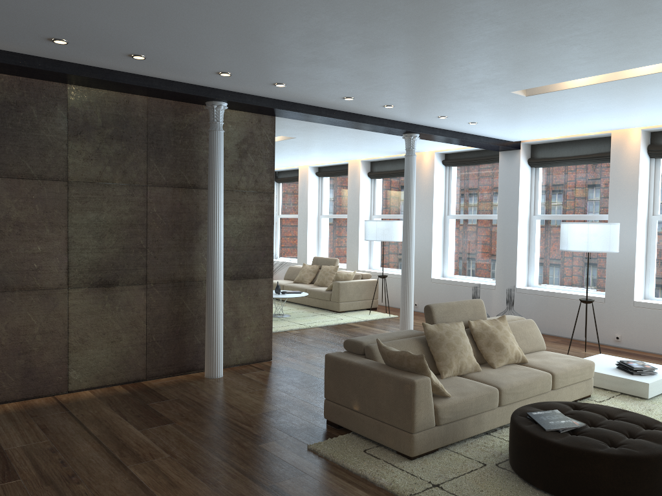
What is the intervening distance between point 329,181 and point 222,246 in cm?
773

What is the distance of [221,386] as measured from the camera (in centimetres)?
576

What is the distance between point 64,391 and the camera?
17.7ft

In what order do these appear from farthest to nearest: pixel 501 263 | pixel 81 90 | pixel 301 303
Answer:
pixel 301 303, pixel 501 263, pixel 81 90

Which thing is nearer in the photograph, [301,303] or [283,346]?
[283,346]

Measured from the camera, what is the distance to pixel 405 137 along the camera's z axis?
7.83 meters

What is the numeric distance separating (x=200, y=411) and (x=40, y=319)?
172cm

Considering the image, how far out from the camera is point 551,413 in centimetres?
391

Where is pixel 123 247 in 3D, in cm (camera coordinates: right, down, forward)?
(-206, 0, 569)

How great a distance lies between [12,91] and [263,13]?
8.91ft

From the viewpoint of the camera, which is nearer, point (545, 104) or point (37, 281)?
point (37, 281)

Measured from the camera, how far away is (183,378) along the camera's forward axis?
6.04 m

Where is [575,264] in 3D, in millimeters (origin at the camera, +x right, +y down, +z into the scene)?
(3756, 254, 8824)

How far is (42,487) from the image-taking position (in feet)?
11.6

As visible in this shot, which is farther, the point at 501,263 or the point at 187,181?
the point at 501,263

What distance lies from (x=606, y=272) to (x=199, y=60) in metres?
6.31

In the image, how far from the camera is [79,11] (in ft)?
12.1

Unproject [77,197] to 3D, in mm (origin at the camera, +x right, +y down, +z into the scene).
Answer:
(-2391, -472, 5402)

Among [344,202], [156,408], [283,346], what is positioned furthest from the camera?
[344,202]

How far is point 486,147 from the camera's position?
9011 mm

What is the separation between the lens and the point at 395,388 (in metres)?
4.07

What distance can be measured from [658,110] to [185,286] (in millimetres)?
5596

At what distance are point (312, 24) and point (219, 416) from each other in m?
3.21
